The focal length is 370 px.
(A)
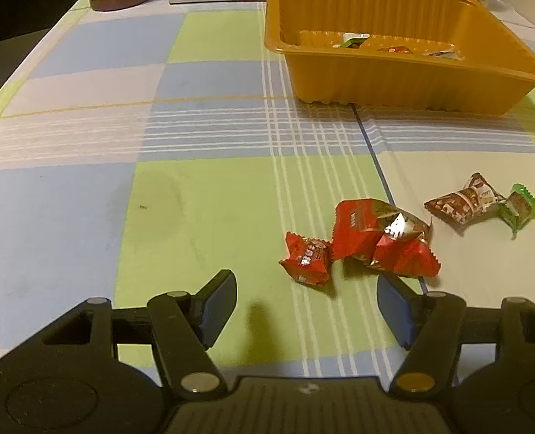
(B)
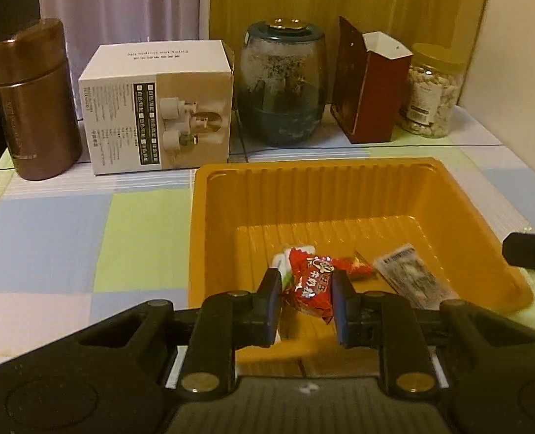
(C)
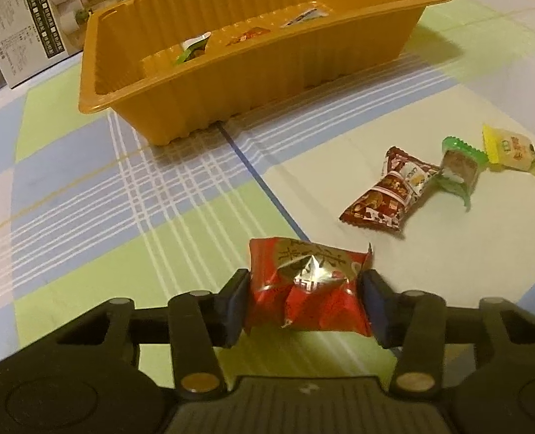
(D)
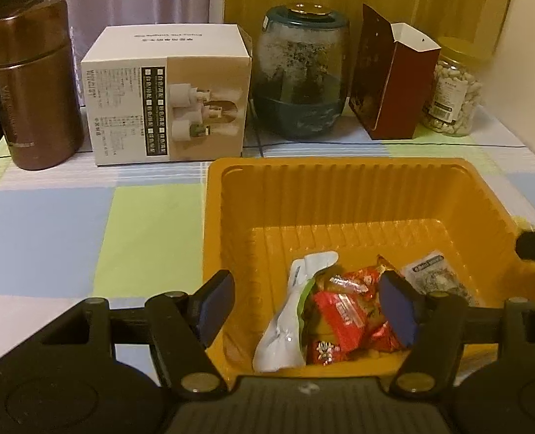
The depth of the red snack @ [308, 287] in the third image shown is 13.6 cm.
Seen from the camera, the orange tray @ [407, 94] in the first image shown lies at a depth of 28.0 cm.
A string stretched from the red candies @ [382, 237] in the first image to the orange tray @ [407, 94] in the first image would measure 15.4 cm.
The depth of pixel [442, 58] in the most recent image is 45.3 cm.
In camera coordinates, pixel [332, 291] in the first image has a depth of 19.5 cm.
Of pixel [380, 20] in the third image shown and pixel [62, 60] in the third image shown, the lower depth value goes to pixel [380, 20] in the third image shown.
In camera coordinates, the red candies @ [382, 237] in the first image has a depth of 19.2 cm.
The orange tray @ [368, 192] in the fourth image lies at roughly 34.8 cm from the camera.
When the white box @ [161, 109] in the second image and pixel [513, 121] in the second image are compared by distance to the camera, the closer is the white box @ [161, 109] in the second image.
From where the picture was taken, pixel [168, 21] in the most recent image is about 113.2 cm away.
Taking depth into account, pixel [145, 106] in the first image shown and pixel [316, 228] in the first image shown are 18.6 cm apart.
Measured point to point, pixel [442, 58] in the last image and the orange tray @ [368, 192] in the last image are 27.5 cm apart.
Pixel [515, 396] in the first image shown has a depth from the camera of 4.9 cm.
